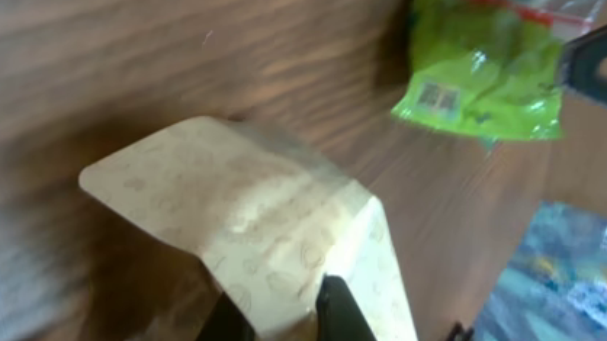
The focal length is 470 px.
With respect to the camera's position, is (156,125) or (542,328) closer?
(156,125)

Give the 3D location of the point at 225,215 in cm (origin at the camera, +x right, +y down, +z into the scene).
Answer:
(-1.7, 0.9, 10.0)

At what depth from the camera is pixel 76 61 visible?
11.3cm

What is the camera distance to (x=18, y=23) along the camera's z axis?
10.0 cm

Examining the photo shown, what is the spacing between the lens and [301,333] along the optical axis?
0.244ft

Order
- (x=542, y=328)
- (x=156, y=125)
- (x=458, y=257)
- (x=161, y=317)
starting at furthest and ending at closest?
(x=542, y=328) → (x=458, y=257) → (x=161, y=317) → (x=156, y=125)

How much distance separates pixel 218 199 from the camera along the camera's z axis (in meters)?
0.10

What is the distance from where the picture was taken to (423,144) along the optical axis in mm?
320

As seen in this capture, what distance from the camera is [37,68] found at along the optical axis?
106 millimetres

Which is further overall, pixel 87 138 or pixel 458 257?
pixel 458 257

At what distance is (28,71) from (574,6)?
287 mm

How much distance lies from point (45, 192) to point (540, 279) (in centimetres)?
98.9

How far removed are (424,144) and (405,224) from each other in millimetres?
56

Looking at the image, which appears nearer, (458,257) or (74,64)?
(74,64)

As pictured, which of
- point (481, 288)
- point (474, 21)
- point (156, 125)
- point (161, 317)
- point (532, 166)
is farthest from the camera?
point (532, 166)

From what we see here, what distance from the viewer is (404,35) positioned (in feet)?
0.84

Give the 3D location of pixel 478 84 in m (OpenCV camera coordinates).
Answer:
(0.095, -0.047, 0.259)

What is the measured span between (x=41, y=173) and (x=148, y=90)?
3.7cm

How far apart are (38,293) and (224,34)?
9.3 centimetres

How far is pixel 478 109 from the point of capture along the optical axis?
10.78 inches

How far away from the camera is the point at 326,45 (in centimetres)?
19.9

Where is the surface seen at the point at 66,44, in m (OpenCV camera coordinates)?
(-0.058, -0.031, 0.110)
